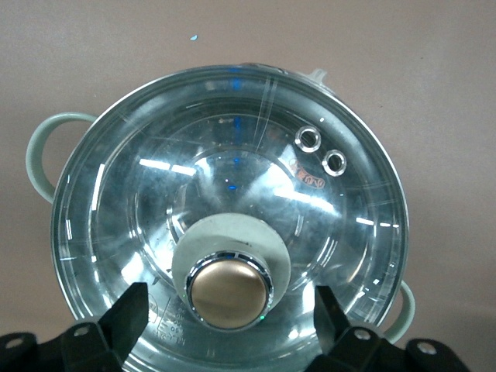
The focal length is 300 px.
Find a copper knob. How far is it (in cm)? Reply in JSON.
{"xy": [229, 292], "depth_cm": 14.6}
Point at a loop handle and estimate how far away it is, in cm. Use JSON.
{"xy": [40, 146], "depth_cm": 20.3}
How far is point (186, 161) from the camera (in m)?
0.245
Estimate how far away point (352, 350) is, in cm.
9.7
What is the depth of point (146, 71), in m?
0.306
